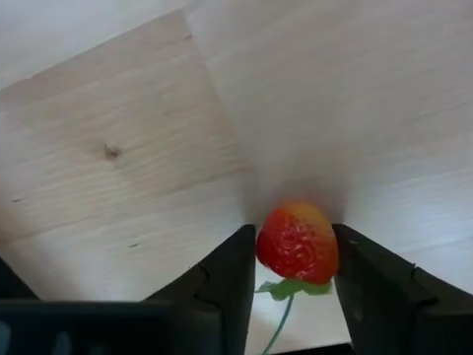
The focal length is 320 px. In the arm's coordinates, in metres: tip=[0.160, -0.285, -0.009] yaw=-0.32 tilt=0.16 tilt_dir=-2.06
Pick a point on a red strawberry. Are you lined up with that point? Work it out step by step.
Red strawberry: pixel (298, 242)
Where the gripper would land: (285, 236)
Error right in the picture ~ 0.002 m
Error up in the picture ~ 0.010 m
Picture right, in the arm's axes = (cos(yaw), sin(yaw)) = (cos(-0.32), sin(-0.32)) = (0.949, -0.315)
Picture up, in the arm's axes = (-sin(yaw), cos(yaw)) = (0.315, 0.949)
Move = error right * picture right + error up * picture up = 0.002 * (0.949, -0.315) + 0.010 * (0.315, 0.949) = (0.005, 0.009) m
Goal = tip + move = (0.160, -0.285) + (0.005, 0.009) = (0.165, -0.276) m
Length of the move = sqrt(0.005**2 + 0.009**2) = 0.010 m
Lined up (within 0.02 m)? 0.010 < 0.02, so yes
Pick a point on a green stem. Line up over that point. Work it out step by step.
Green stem: pixel (287, 313)
Where the gripper would land: (285, 236)
Error right in the picture ~ 0.002 m
Error up in the picture ~ -0.042 m
Picture right, in the arm's axes = (cos(yaw), sin(yaw)) = (cos(-0.32), sin(-0.32)) = (0.949, -0.315)
Picture up, in the arm's axes = (-sin(yaw), cos(yaw)) = (0.315, 0.949)
Move = error right * picture right + error up * picture up = 0.002 * (0.949, -0.315) + (-0.042) * (0.315, 0.949) = (-0.011, -0.040) m
Goal = tip + move = (0.160, -0.285) + (-0.011, -0.040) = (0.149, -0.325) m
Length of the move = sqrt((-0.011)**2 + (-0.040)**2) = 0.041 m
Lined up before the move (within 0.02 m)? 0.041 >= 0.02, so no
